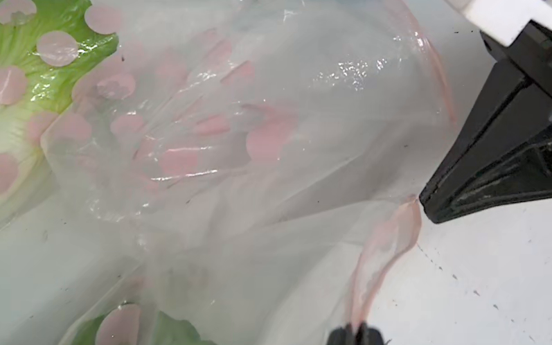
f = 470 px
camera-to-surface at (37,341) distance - 374 mm
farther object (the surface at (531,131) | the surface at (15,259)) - the surface at (15,259)
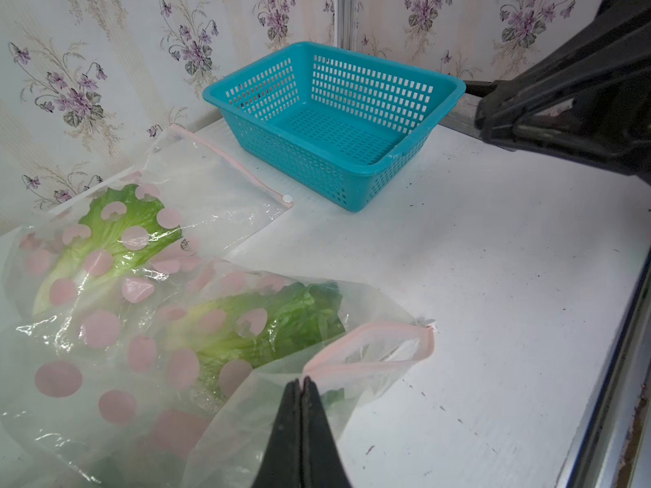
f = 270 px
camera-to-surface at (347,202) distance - 396 mm
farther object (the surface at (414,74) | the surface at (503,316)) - the surface at (414,74)
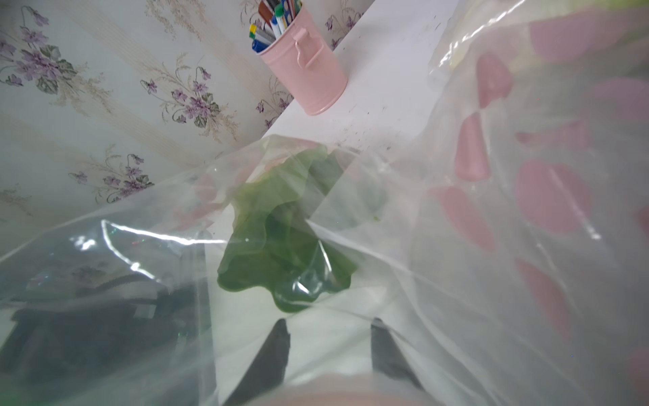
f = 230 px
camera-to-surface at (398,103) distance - 278 mm
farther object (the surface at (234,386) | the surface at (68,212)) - the surface at (68,212)
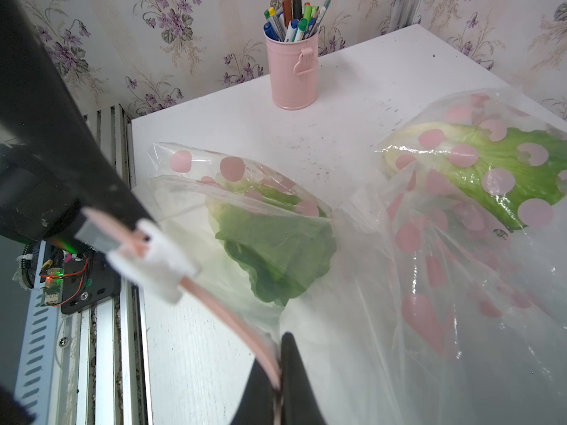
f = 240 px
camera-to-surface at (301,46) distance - 376 mm
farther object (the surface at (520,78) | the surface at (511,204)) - the surface at (520,78)
